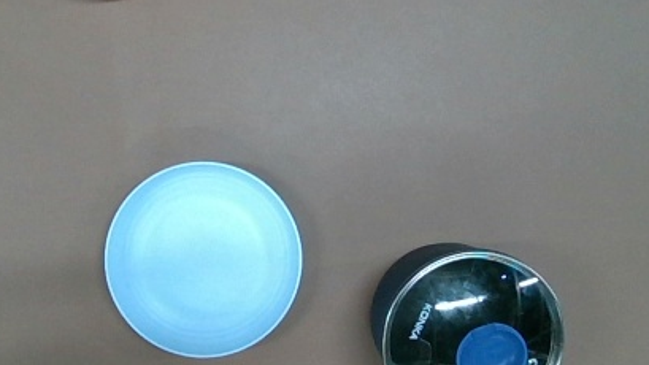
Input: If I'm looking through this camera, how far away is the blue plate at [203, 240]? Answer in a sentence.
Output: Its depth is about 64.2 cm.
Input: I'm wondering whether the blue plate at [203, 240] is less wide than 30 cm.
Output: Yes.
